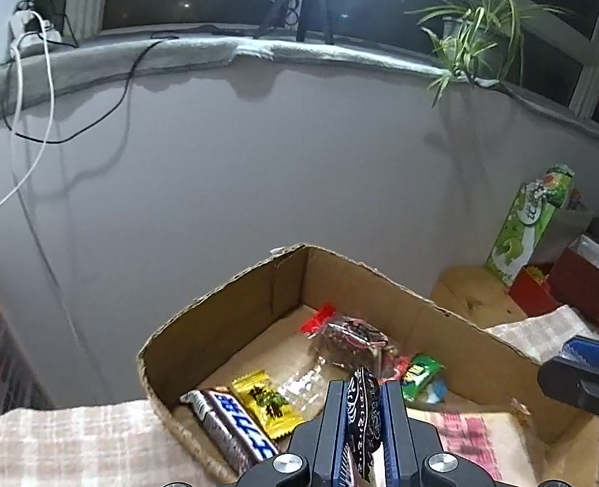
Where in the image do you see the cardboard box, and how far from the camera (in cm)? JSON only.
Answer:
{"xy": [228, 306], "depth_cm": 24.2}

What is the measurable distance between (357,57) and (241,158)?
23.1 cm

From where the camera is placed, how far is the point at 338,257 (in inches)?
10.86

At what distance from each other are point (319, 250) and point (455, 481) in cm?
22.8

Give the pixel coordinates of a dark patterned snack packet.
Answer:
(363, 426)

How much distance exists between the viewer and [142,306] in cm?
64.2

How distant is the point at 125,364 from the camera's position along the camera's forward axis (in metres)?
0.702

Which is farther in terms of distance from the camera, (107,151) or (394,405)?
(107,151)

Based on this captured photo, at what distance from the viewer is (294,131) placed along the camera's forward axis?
0.553 meters

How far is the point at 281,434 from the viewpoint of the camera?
199mm

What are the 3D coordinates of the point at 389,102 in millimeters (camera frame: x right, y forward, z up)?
(137, 562, 233)

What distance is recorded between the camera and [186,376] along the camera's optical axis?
0.222m

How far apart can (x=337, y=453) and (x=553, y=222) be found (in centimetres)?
81.7

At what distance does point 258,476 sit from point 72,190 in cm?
56.7

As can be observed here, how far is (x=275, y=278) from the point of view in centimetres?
27.2

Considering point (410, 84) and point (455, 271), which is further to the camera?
point (455, 271)

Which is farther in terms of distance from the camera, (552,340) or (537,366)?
(552,340)

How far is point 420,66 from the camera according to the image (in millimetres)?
542

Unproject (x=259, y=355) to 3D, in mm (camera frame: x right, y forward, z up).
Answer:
(-31, 262, -81)
